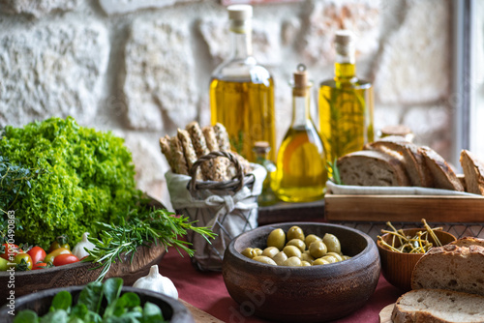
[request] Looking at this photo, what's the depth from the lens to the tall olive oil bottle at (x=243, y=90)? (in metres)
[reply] 1.5m
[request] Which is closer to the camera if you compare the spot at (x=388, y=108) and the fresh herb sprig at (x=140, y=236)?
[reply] the fresh herb sprig at (x=140, y=236)
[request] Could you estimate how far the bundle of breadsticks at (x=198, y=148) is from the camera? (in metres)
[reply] 1.3m
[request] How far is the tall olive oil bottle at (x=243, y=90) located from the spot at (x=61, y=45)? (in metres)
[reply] 0.3m
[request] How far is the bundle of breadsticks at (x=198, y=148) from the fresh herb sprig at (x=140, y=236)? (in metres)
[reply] 0.2m
